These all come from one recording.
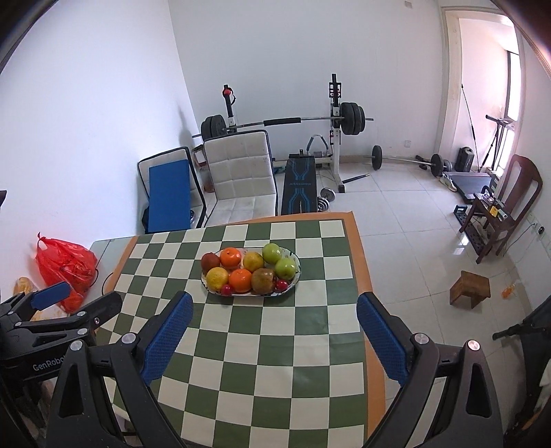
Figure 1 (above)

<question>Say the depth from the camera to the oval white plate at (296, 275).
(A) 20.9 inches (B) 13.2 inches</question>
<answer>A</answer>
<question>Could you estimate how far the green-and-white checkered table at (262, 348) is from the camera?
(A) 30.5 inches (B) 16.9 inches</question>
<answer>B</answer>
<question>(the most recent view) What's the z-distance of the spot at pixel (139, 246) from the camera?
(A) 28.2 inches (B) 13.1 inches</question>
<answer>A</answer>
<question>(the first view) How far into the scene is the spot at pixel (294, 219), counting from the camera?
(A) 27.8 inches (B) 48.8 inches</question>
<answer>A</answer>
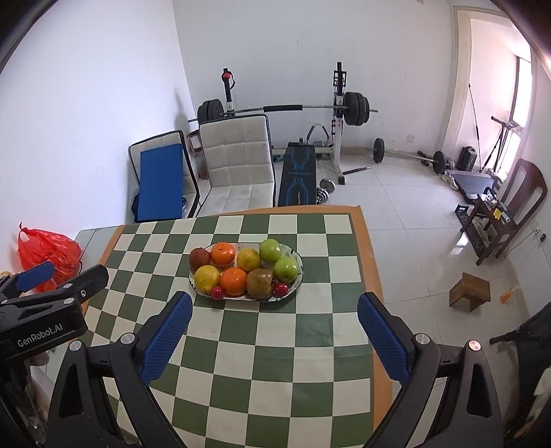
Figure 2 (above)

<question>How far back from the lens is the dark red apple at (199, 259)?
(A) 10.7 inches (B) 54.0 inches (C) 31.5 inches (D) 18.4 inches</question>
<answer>D</answer>
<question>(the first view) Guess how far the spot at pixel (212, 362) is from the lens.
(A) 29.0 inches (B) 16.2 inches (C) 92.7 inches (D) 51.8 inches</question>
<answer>B</answer>
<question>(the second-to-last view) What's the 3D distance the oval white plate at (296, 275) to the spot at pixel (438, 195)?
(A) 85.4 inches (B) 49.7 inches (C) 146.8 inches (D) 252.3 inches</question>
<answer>A</answer>
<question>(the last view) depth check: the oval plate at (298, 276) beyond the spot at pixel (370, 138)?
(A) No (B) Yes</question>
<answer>A</answer>
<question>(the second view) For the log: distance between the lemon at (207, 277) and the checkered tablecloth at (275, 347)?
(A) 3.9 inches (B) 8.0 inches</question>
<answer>B</answer>
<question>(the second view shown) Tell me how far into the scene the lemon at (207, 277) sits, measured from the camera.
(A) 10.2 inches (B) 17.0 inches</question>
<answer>B</answer>
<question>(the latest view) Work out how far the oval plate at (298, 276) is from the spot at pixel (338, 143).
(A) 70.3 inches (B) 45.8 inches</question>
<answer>A</answer>
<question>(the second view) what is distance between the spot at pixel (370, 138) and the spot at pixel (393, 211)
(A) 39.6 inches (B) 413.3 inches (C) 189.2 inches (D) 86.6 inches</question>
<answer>A</answer>
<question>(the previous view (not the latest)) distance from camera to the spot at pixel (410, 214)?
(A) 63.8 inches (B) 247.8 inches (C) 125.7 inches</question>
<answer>A</answer>
